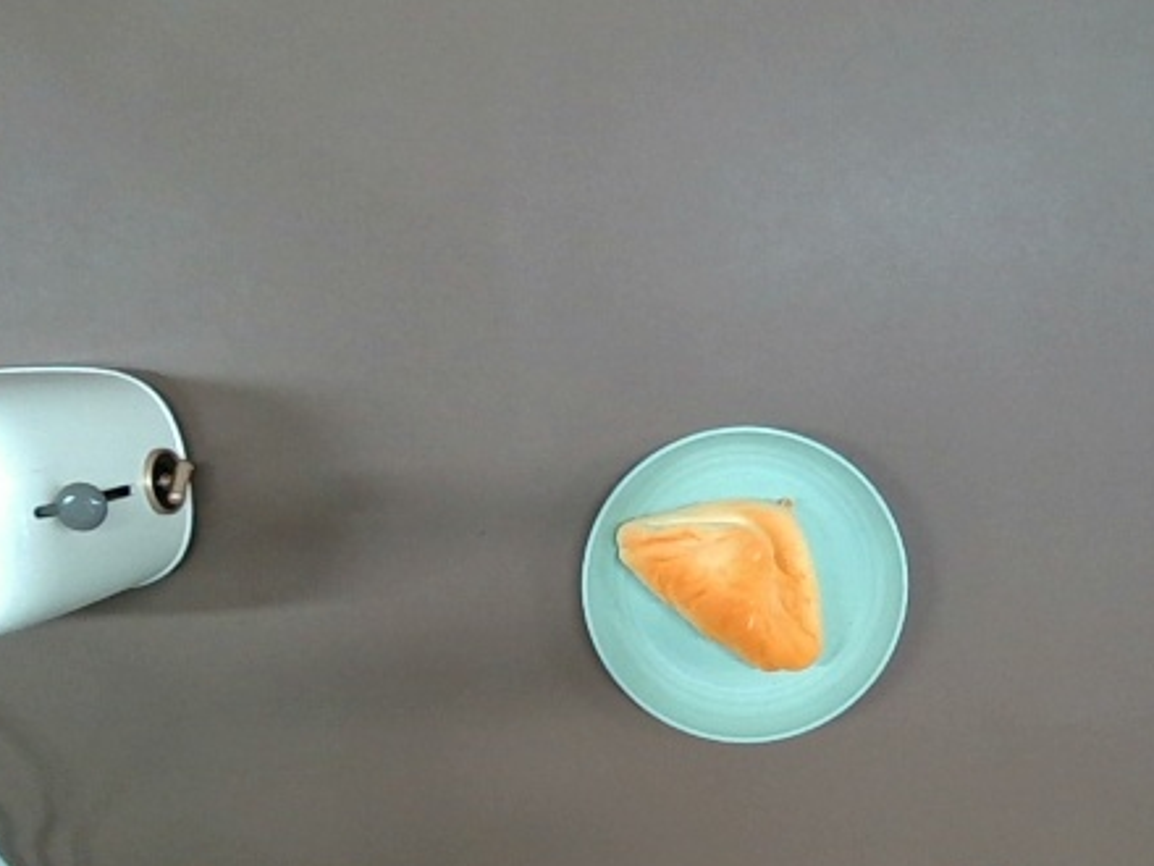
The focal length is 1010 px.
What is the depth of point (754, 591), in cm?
59.7
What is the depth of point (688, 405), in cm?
61.6
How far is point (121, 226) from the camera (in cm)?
59.9
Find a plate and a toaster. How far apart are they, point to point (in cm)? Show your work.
Plate: pixel (866, 586), depth ~ 62.8 cm
Toaster: pixel (14, 505), depth ~ 47.6 cm
Difference in the image plane ~ 42.8 cm
Depth difference = 62.8 - 47.6 = 15.2 cm
Total distance = sqrt(difference in the image plane**2 + depth difference**2) = sqrt(42.8**2 + 15.2**2) = 45.4 cm
